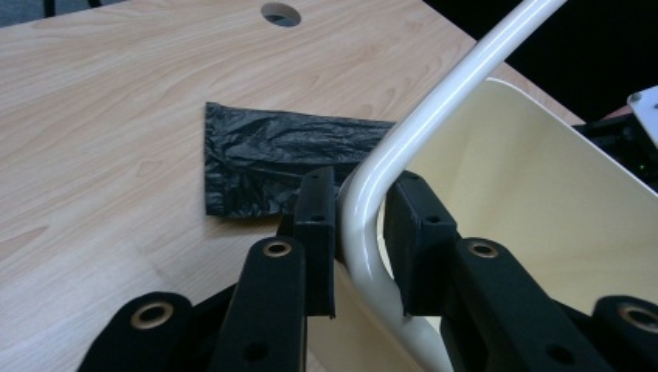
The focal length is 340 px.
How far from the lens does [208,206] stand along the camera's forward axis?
0.818 feet

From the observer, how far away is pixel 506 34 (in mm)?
100

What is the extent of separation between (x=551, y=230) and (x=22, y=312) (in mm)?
327

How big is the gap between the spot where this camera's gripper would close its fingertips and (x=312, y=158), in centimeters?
19.8

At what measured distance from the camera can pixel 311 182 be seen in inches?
3.96

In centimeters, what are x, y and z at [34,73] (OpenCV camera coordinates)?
(-24.4, -9.4, 27.7)

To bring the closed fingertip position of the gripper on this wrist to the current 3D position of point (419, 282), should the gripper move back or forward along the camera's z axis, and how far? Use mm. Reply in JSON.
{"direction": "back", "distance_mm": 33}

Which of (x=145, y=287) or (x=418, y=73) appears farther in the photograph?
(x=418, y=73)

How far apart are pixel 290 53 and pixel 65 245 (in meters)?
0.28

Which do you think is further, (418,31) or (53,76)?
(418,31)

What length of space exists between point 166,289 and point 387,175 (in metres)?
0.19

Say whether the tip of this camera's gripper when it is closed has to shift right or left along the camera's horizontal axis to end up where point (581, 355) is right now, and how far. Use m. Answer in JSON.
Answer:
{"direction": "right", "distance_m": 0.026}

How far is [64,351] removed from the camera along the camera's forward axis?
189mm

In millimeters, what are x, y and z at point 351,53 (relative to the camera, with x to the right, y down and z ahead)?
(27, -163, 411)

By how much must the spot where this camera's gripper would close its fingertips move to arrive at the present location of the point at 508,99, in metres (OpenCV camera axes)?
(0.099, -0.060, 0.089)

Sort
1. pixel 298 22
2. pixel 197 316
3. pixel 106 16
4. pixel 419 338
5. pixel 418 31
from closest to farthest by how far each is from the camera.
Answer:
pixel 197 316, pixel 419 338, pixel 106 16, pixel 298 22, pixel 418 31

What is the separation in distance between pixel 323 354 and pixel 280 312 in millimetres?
176

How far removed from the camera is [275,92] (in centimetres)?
34.0

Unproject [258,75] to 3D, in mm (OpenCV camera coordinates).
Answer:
(-73, -115, 347)

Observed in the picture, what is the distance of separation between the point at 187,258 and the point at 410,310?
0.631 ft

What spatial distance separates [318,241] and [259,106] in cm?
27.0

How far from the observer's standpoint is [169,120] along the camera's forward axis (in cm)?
28.8

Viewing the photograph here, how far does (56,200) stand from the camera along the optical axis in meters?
0.23

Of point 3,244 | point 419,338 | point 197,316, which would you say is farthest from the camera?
point 3,244

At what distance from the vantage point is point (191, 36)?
0.35m

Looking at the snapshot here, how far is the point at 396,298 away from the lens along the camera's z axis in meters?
0.09

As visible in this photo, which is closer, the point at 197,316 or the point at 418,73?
the point at 197,316
